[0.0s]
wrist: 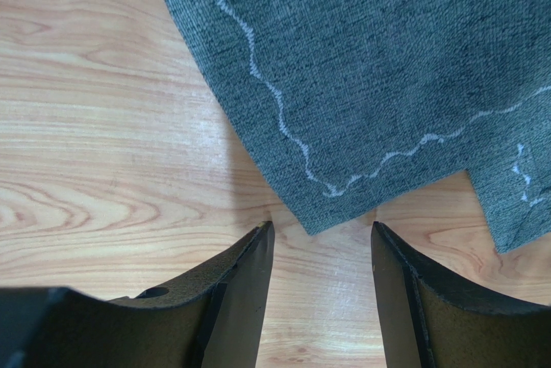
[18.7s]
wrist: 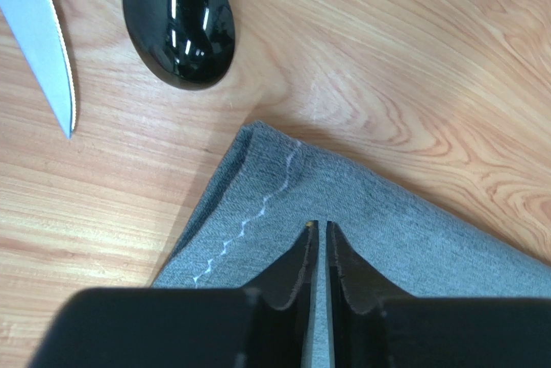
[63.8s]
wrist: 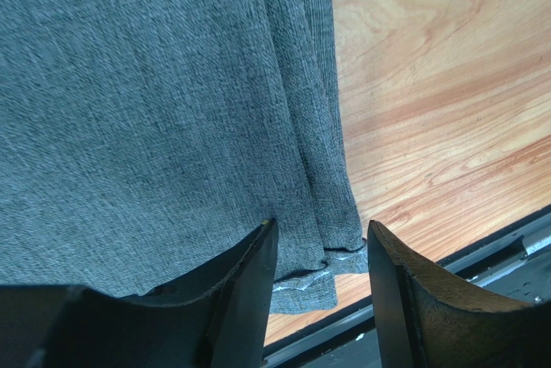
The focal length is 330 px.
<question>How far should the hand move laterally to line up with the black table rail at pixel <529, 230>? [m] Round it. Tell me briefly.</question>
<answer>0.17 metres to the right.</answer>
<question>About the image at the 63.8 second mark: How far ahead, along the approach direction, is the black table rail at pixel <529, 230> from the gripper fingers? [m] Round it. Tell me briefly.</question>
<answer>Approximately 0.07 metres.</answer>
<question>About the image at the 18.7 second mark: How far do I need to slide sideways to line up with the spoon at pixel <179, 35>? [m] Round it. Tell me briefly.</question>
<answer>It's 0.05 metres to the left.</answer>
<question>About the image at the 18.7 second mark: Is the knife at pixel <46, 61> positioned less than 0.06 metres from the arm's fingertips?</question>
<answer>no</answer>
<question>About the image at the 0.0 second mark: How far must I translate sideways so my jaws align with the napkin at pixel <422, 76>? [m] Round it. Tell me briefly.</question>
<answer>I'd say 0.04 metres to the right.</answer>
